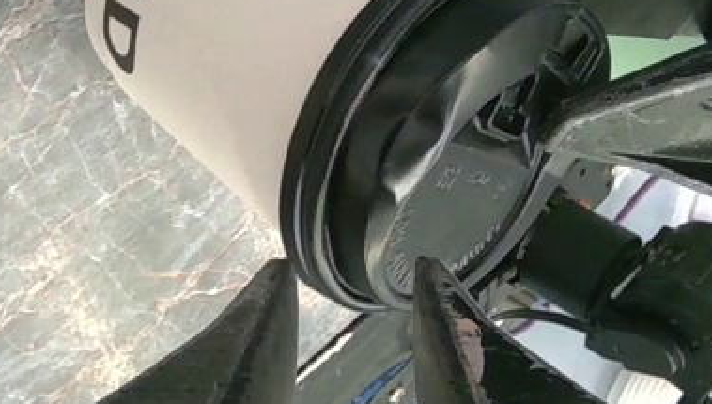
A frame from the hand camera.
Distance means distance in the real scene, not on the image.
1. Can you measure the spot at (130,290) to the spot at (352,98)? Reply in plain English.
I'd say 16.7 cm.
2. Which one is closer up, the spot at (34,132) or the spot at (466,230)? Reply in plain English.
That would be the spot at (466,230).
3. At what distance from the camera does the spot at (440,155) appear? Reply in plain English.
It's roughly 15.8 cm from the lens.
4. What's the additional depth of the spot at (130,290) compared with the spot at (83,141)? Reply in plain English.
4.4 cm, approximately.
5. What's the depth to the spot at (352,98)? Reply in plain English.
I'd say 15.3 cm.
6. Straight-line distance, the spot at (83,141) to the spot at (577,237)? Reply in plain English.
Just about 31.5 cm.
